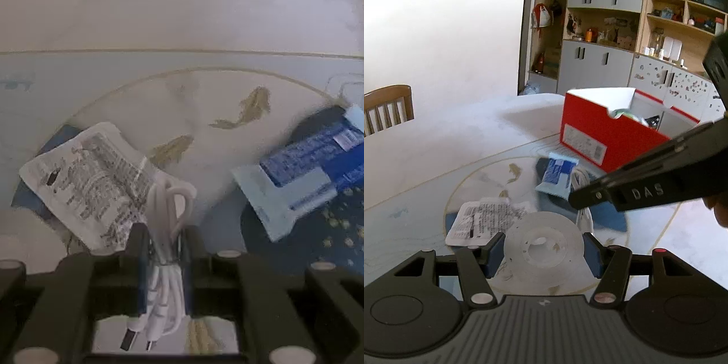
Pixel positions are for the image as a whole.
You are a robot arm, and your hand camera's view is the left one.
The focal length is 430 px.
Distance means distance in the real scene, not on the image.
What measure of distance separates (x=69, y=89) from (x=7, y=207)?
10.3 cm

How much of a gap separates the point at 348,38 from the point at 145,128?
17.6 cm

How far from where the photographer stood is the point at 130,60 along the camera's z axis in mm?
320

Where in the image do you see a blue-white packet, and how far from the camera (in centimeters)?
(317,181), 22.5 centimeters

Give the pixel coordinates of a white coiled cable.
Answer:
(167,270)

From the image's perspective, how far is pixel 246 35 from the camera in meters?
0.324

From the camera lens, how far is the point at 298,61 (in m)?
0.303

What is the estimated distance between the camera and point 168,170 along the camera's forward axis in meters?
0.258

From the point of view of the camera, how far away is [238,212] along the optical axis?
23.6 centimetres

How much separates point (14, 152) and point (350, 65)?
0.244 metres

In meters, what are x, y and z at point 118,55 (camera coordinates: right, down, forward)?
(-0.049, -0.097, 0.325)

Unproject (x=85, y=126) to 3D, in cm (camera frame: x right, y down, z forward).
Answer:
(-6.4, -3.6, 28.5)

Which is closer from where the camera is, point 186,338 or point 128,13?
point 186,338

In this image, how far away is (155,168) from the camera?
25.8 centimetres

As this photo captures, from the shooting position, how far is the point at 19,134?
287 mm

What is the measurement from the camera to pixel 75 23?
359mm

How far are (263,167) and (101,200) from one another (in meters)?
0.090

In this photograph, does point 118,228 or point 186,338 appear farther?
point 118,228

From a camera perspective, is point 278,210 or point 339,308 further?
point 278,210
